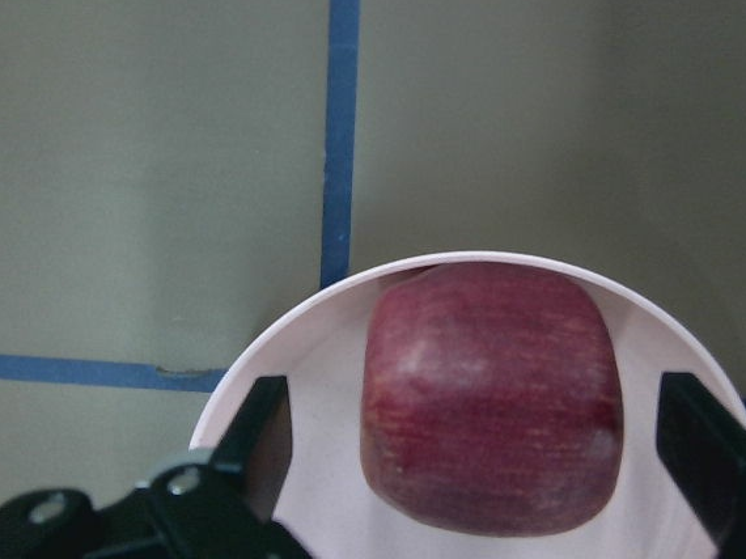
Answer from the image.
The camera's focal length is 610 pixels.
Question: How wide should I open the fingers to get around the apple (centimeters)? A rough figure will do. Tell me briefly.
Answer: Best guess: 6 cm.

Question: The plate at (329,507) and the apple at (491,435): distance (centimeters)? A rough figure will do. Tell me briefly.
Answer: Looks like 11 cm.

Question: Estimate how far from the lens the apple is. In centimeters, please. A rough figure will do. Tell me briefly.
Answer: The apple sits about 14 cm away.

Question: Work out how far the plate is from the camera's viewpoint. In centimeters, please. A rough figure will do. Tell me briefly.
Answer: I'd estimate 23 cm.

